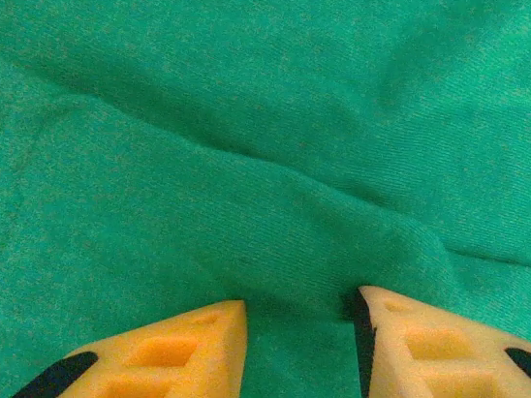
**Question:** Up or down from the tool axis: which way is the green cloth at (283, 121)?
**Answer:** up

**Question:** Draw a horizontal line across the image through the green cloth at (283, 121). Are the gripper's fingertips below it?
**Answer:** yep

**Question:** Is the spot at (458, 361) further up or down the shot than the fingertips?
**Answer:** down

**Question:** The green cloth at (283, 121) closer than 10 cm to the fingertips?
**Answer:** yep

